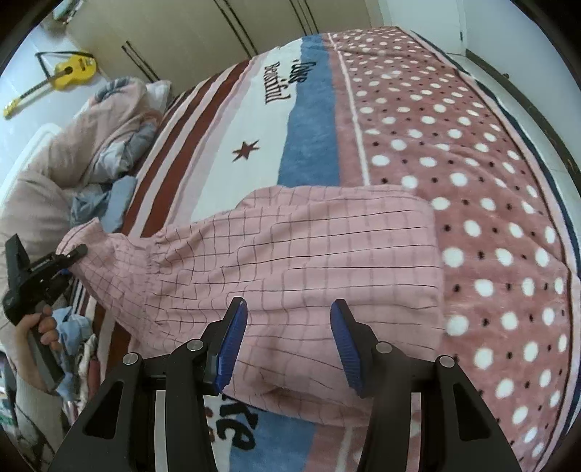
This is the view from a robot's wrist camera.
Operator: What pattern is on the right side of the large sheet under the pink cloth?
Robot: White polka dots
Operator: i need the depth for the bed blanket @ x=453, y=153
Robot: 19.5 cm
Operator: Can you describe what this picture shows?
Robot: A pink cloth with small dark marks lies on a patterned sheet, with black gripper fingers in front, another gripper holding a corner of the cloth at the left, and a pile of fabric behind it.
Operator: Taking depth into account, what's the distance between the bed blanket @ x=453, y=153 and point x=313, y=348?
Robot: 26.4 cm
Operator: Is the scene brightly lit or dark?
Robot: Brightly lit
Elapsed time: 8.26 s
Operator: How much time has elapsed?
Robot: 8.26 s
